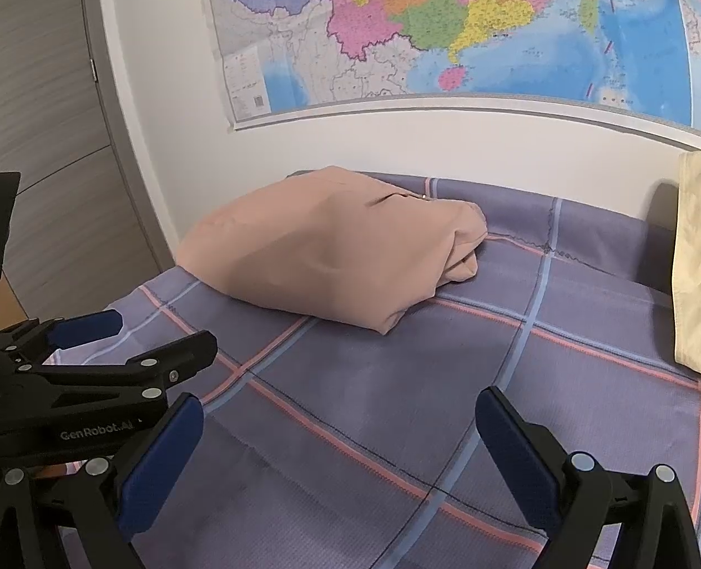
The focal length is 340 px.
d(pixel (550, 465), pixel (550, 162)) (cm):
32
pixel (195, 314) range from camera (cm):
32
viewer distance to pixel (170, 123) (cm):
78
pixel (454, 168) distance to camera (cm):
38
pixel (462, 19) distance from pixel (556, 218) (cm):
24
